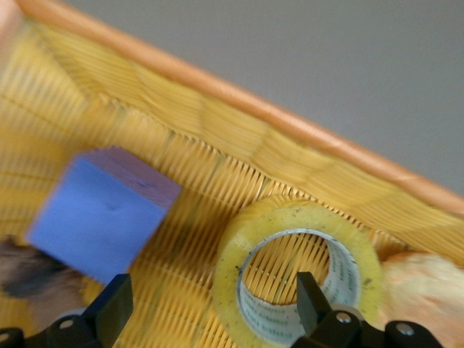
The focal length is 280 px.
From the camera's view, which side of the tape should I push, right or left, to slide it toward the purple cube seen at <101, 210>?
Answer:
right
If this photo were flipped horizontally, which side of the tape would the purple cube seen at <101, 210> appear on, right or left?
Answer:
right
